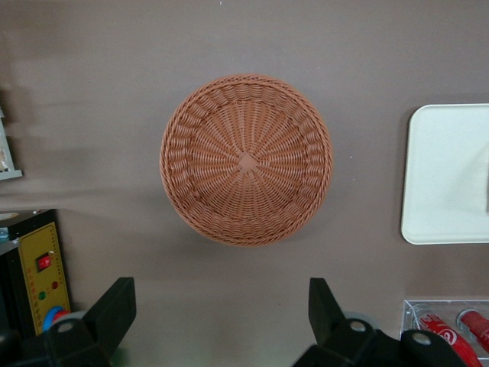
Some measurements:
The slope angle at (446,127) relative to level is 1°.
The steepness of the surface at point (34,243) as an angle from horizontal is 90°.
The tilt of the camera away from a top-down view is 10°.
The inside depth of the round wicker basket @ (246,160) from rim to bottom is 0.044 m.
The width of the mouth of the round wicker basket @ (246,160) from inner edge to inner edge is 0.275 m.
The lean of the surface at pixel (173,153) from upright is 32°.
